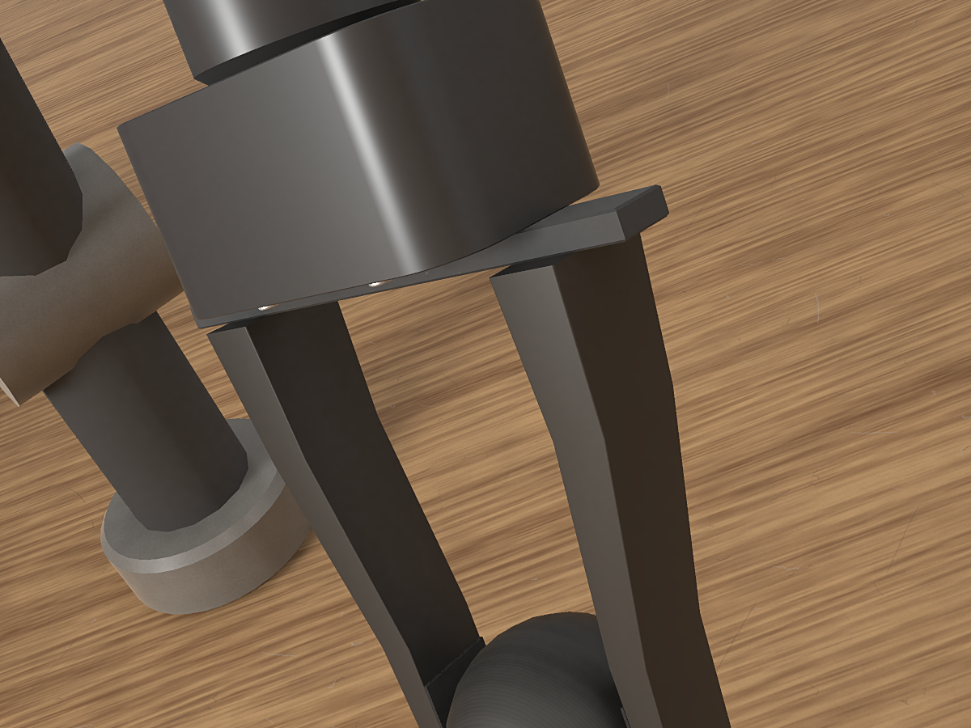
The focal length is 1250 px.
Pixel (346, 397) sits 29 centimeters from the camera.
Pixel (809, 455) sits 49 centimeters from the camera.
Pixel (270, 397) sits 28 centimeters from the camera.
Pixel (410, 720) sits 45 centimeters from the camera.
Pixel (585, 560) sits 24 centimeters from the camera.
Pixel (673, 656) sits 25 centimeters from the camera.
